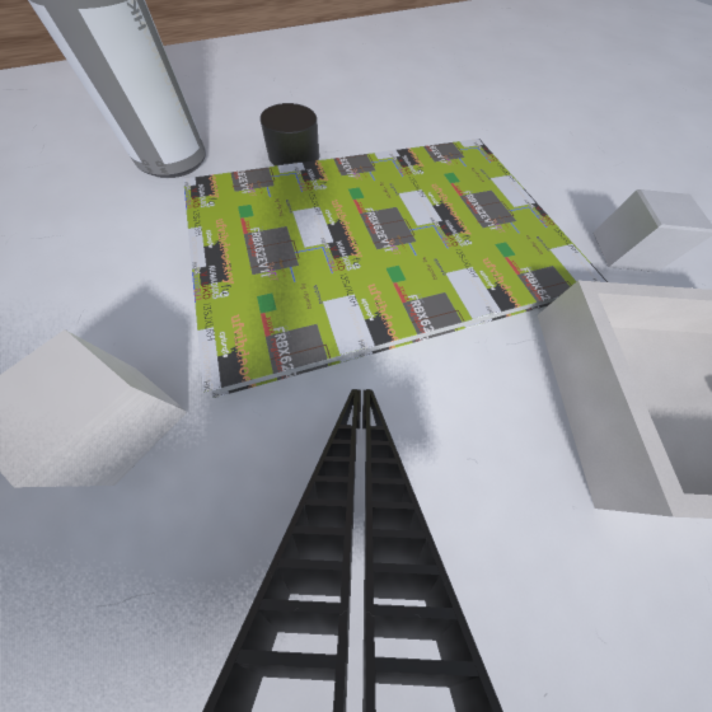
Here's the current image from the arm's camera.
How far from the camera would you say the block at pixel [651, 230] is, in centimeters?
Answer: 16.1 centimetres
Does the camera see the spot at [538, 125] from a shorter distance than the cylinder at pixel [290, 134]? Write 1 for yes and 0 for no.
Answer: 0
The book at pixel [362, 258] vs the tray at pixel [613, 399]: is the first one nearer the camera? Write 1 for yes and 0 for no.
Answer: 0
